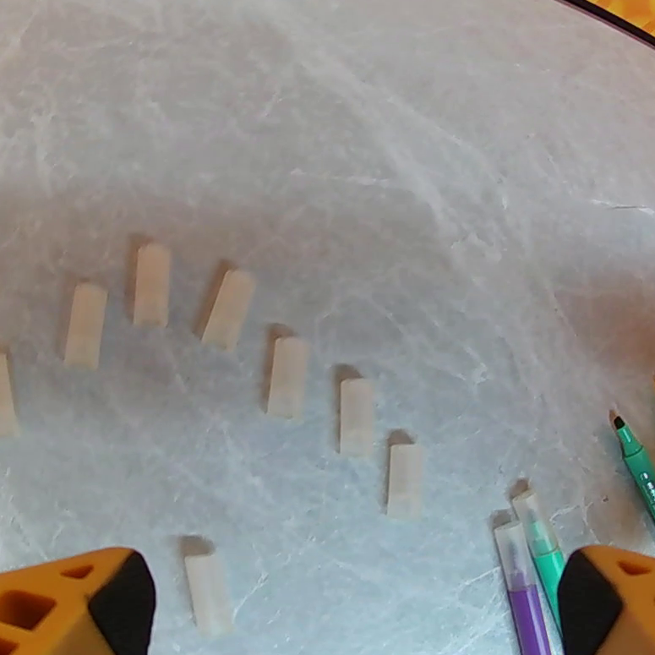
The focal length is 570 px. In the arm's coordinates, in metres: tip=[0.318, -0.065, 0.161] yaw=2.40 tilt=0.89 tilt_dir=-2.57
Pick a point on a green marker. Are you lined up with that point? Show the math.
Green marker: pixel (548, 566)
Where the gripper would land if lowered straight down: (207, 525)
Gap right in the picture ~ 0.173 m
Gap up in the picture ~ -0.030 m
Picture right, in the arm's axes = (cos(yaw), sin(yaw)) = (cos(2.40), sin(2.40)) = (-0.737, 0.675)
Picture up, in the arm's axes = (-sin(yaw), cos(yaw)) = (-0.675, -0.737)
Move = gap right * picture right + gap up * picture up = 0.173 * (-0.737, 0.675) + (-0.030) * (-0.675, -0.737) = (-0.107, 0.139) m
Goal = tip + move = (0.318, -0.065) + (-0.107, 0.139) = (0.211, 0.074) m
Length of the move = sqrt((-0.107)**2 + 0.139**2) = 0.175 m
Lined up (within 0.02 m)? 0.175 >= 0.02, so no
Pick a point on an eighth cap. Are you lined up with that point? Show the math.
Eighth cap: pixel (206, 593)
Where the gripper would land if lowered straight down: (207, 525)
Gap right in the picture ~ -0.001 m
Gap up in the picture ~ -0.032 m
Picture right, in the arm's axes = (cos(yaw), sin(yaw)) = (cos(2.40), sin(2.40)) = (-0.737, 0.675)
Picture up, in the arm's axes = (-sin(yaw), cos(yaw)) = (-0.675, -0.737)
Move = gap right * picture right + gap up * picture up = -0.001 * (-0.737, 0.675) + (-0.032) * (-0.675, -0.737) = (0.022, 0.023) m
Goal = tip + move = (0.318, -0.065) + (0.022, 0.023) = (0.340, -0.042) m
Length of the move = sqrt(0.022**2 + 0.023**2) = 0.032 m
Lined up (within 0.02 m)? 0.032 >= 0.02, so no
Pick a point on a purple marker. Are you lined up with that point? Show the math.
Purple marker: pixel (531, 626)
Where the gripper would land if lowered straight down: (207, 525)
Gap right in the picture ~ 0.163 m
Gap up in the picture ~ -0.064 m
Picture right, in the arm's axes = (cos(yaw), sin(yaw)) = (cos(2.40), sin(2.40)) = (-0.737, 0.675)
Picture up, in the arm's axes = (-sin(yaw), cos(yaw)) = (-0.675, -0.737)
Move = gap right * picture right + gap up * picture up = 0.163 * (-0.737, 0.675) + (-0.064) * (-0.675, -0.737) = (-0.077, 0.157) m
Goal = tip + move = (0.318, -0.065) + (-0.077, 0.157) = (0.241, 0.092) m
Length of the move = sqrt((-0.077)**2 + 0.157**2) = 0.175 m
Lined up (within 0.02 m)? 0.175 >= 0.02, so no
